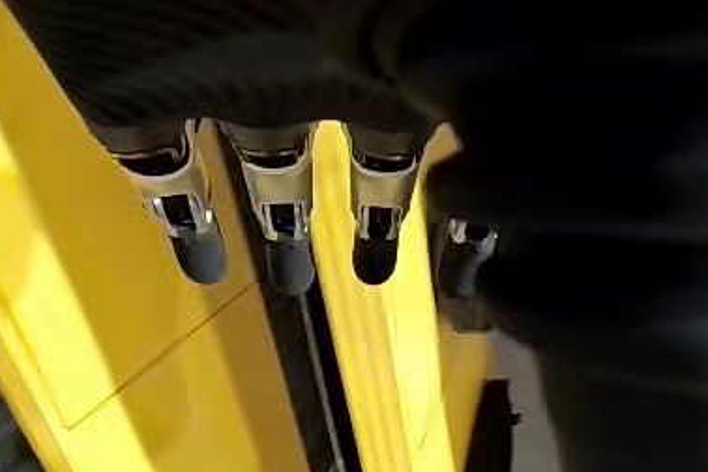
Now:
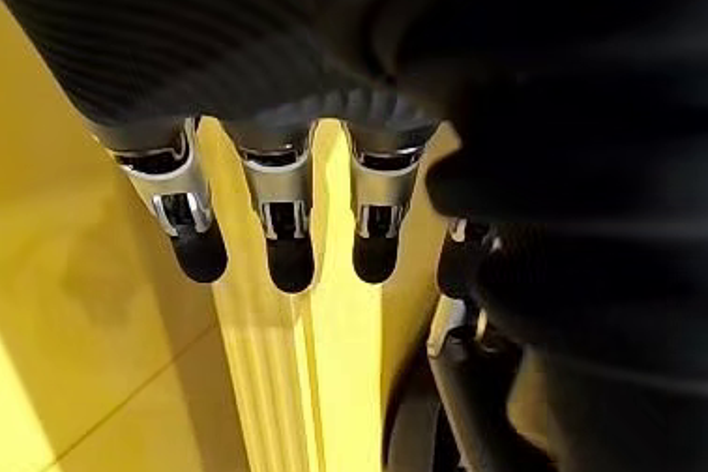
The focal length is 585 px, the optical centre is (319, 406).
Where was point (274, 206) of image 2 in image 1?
on the gripper
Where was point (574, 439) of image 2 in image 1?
on the gripper
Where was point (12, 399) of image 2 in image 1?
[71, 325]
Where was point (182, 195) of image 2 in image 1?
on the gripper
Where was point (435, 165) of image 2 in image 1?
on the gripper
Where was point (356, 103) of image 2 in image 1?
on the gripper
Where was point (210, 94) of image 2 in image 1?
on the gripper
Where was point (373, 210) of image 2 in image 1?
on the gripper
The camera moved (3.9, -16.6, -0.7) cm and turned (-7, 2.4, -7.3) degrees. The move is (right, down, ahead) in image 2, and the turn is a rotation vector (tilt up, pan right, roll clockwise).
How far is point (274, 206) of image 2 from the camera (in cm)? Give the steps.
Match in image 1: it moves with the camera, so can't triangulate
Depth ≈ 15.3 cm
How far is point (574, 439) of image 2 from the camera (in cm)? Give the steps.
Match in image 1: it moves with the camera, so can't triangulate
Depth ≈ 6.7 cm
